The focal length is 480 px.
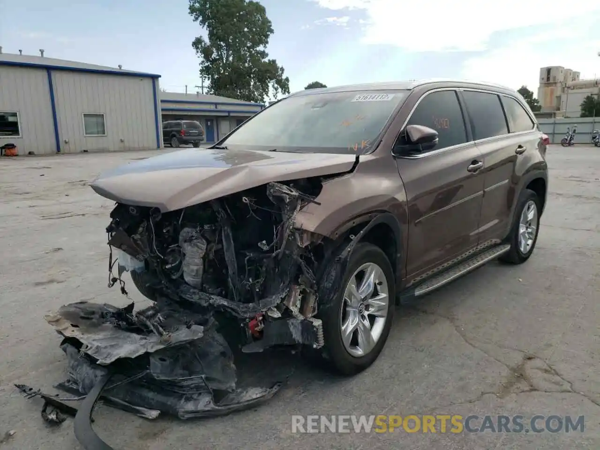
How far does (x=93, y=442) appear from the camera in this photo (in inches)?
91.9

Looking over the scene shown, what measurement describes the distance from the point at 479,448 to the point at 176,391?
1.68 metres

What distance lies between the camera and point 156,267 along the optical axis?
3133mm

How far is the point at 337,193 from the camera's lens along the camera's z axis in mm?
3025

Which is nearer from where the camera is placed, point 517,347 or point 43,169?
point 517,347

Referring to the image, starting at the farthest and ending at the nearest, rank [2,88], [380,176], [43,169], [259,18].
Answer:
[259,18]
[2,88]
[43,169]
[380,176]

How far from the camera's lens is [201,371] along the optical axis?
277 cm

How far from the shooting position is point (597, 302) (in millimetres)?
4449

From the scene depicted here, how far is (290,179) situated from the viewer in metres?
2.86

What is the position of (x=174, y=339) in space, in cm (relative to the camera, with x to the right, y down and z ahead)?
(-72, 65, 274)

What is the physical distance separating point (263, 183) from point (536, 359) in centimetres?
233

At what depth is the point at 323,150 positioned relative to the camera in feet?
12.1

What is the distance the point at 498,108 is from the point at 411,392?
10.9ft

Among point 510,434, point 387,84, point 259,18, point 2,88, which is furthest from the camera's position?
point 259,18

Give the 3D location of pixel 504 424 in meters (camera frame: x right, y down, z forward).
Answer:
(1.15, 1.12, 2.69)

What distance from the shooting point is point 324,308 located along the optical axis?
2898 millimetres

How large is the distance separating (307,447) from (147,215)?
67.3 inches

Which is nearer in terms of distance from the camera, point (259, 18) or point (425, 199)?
point (425, 199)

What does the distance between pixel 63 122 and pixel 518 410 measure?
87.9ft

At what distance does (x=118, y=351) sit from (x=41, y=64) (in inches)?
1001

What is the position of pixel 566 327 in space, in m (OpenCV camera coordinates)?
(2.19, 0.84, 3.93)

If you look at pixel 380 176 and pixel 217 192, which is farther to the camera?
pixel 380 176

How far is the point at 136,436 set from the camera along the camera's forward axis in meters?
2.58
